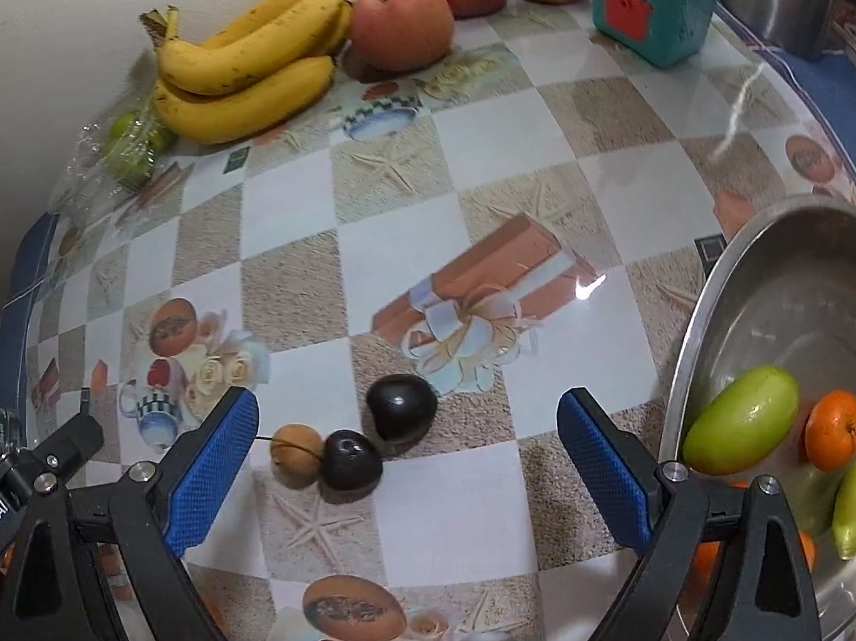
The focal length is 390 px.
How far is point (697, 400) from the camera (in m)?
0.113
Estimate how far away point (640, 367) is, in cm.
13.8
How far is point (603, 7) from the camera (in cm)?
18.5
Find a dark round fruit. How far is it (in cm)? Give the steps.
Location: (401, 403)
Edges: (373, 418), (436, 395)
Apparent size = sqrt((436 - 373)**2 + (418 - 395)**2) = 67 px
True size ~ 2.6 cm
Depth = focal length * true size / apparent size = 390 * 2.6 / 67 = 15.1 cm
